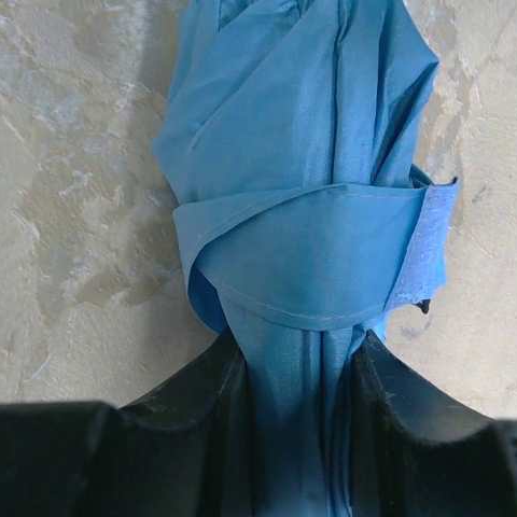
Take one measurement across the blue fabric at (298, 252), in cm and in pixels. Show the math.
Real span ≈ 6.3 cm
Edges: (183, 271), (446, 230)
Span in pixels = √((446 - 183)² + (271 - 230)²) = 266 px
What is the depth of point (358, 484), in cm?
10.2
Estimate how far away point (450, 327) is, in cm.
23.3
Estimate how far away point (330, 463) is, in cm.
10.6
